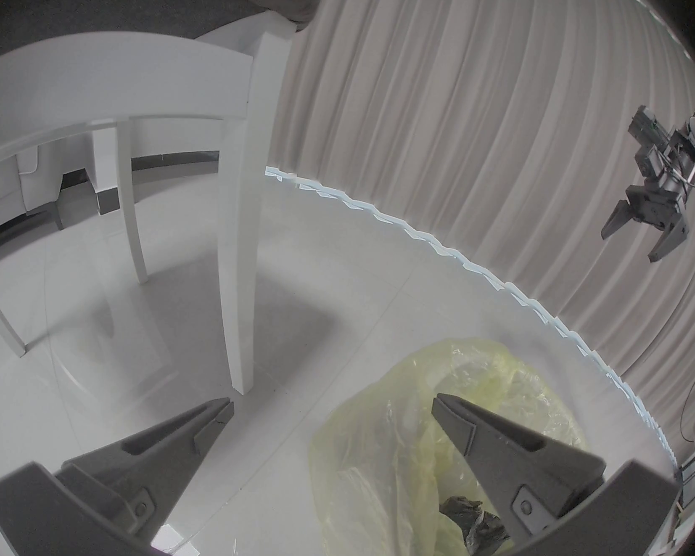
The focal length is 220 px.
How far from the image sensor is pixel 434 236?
4.072ft

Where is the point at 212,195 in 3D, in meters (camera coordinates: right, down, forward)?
(-0.646, -0.411, 0.908)

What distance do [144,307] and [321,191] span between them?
1.31 m

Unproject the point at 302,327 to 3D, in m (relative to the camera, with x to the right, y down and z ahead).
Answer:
(-0.094, 0.106, 0.450)

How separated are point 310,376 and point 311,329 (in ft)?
0.37

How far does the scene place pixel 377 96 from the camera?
1077mm

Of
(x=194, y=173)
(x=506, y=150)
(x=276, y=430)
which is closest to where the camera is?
(x=276, y=430)

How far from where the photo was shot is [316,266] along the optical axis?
0.66 meters

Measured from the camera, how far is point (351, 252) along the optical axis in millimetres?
804

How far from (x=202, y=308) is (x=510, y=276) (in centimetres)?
137.4

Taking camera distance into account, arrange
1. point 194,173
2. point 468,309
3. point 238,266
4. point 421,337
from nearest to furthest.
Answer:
point 238,266 < point 421,337 < point 468,309 < point 194,173

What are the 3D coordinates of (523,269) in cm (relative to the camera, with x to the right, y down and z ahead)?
(98.3, -6.2, 104.1)

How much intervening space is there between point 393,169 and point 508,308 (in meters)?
0.95

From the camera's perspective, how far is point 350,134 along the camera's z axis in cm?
124.3

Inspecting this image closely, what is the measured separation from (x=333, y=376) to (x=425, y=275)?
60.4cm

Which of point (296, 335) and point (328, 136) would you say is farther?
point (328, 136)

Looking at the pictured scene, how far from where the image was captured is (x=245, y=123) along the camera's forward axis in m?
0.11

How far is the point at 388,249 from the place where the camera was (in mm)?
937

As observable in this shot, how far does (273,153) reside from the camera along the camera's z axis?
1510mm

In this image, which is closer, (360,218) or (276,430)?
(276,430)

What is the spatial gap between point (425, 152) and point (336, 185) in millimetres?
601

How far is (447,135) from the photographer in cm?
100.5

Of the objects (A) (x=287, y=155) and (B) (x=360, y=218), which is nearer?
(B) (x=360, y=218)
